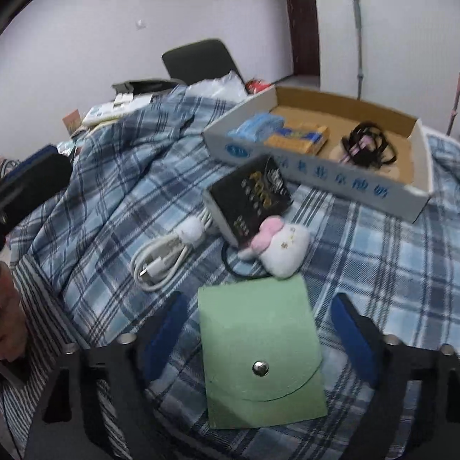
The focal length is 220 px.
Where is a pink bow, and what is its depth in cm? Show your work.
Position in the image: (263, 240)
Edge pixels: (253, 251), (279, 216)
Span in the image = sqrt((279 - 253)^2 + (251 - 216)^2) = 44 px
Real span: about 3.1 cm
Distance = focal length * real span / span in the image = 220 * 3.1 / 44 = 15.5 cm
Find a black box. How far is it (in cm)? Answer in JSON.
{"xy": [249, 202], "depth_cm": 15.3}
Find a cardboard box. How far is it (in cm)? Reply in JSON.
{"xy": [421, 149], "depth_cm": 18.3}
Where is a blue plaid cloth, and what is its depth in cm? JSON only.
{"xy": [382, 269], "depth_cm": 14.4}
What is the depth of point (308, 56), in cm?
272.6
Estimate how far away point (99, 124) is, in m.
0.341
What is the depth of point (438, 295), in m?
0.120
